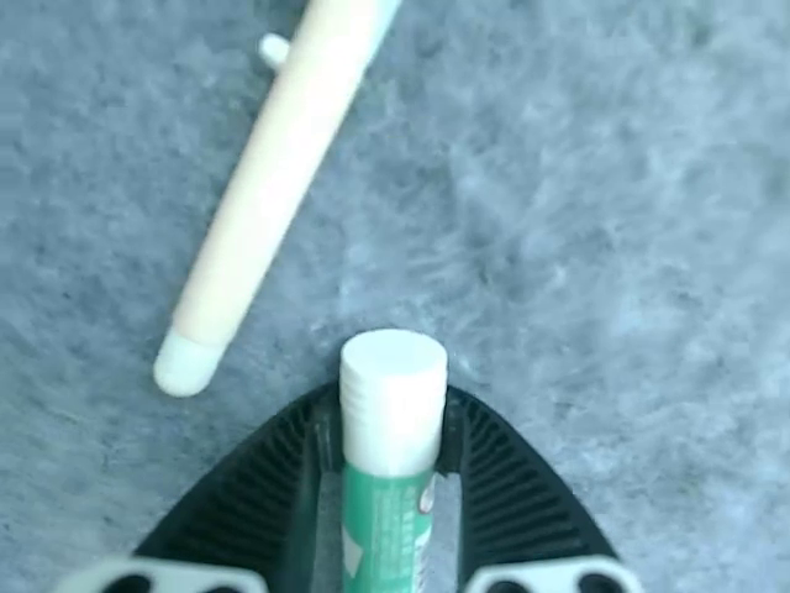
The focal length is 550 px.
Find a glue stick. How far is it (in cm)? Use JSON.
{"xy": [393, 370], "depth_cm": 9.8}
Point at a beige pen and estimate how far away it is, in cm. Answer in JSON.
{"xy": [336, 42], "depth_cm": 8.4}
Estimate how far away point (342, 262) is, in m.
0.108
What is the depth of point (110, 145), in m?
0.101
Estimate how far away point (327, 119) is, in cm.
8.9
